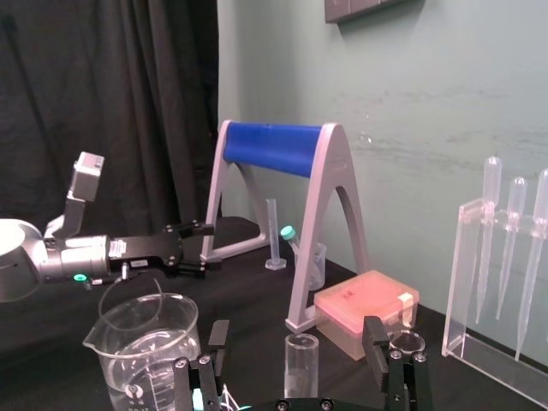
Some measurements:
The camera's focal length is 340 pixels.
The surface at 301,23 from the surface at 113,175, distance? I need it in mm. 803 millimetres
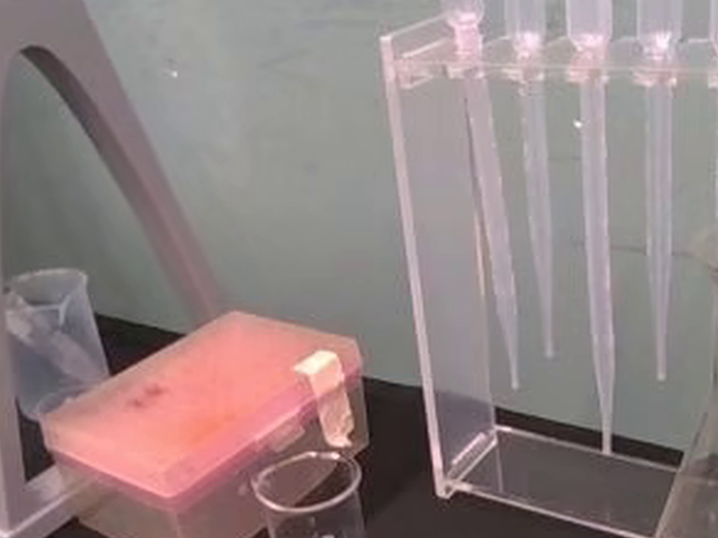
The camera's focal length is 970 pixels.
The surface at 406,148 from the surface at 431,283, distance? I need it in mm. 55 millimetres
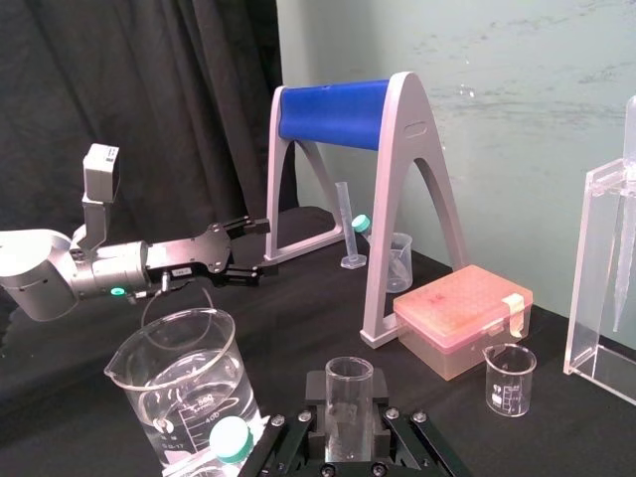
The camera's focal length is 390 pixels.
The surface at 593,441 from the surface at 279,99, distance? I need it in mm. 543 millimetres
